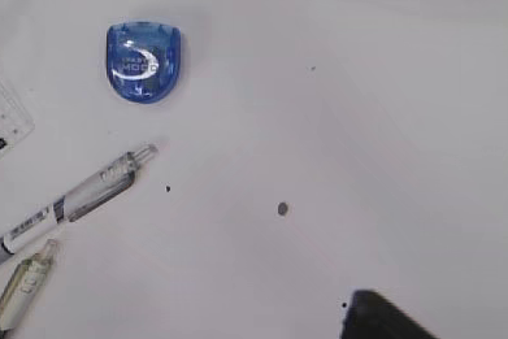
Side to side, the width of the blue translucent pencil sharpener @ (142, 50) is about 3.6 cm.
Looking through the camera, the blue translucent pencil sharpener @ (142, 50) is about 31.4 cm away.
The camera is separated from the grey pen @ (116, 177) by 33.1 cm.
